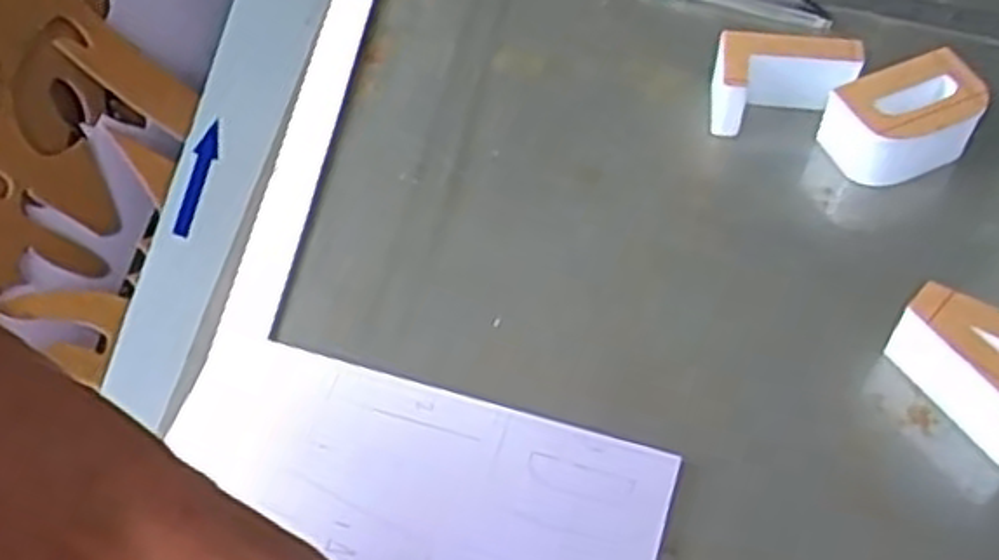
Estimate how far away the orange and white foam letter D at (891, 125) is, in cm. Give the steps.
Opposite edges: (824, 151), (988, 87)
True span ≈ 10.4 cm
Apparent span = sqrt((988 - 824)^2 + (151 - 87)^2) = 176 px
Focal length ≈ 1070 px
Distance = focal length * true span / apparent span = 1070 * 10.4 / 176 = 63.2 cm
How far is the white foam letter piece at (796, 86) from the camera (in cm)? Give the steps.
Opposite edges: (712, 73), (860, 73)
True span ≈ 9.0 cm
Apparent span = 860 - 712 = 148 px
Distance = focal length * true span / apparent span = 1070 * 9.0 / 148 = 65.1 cm
